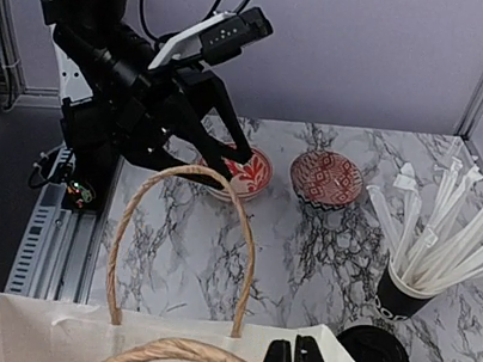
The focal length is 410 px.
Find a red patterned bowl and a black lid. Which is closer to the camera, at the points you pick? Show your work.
Red patterned bowl: at (325, 178), depth: about 69.8 cm
Black lid: at (378, 354), depth: about 37.2 cm
Depths: 37.2 < 69.8
Closer to the camera: black lid
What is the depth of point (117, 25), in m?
0.30
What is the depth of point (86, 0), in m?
0.26
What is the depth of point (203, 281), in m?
0.53
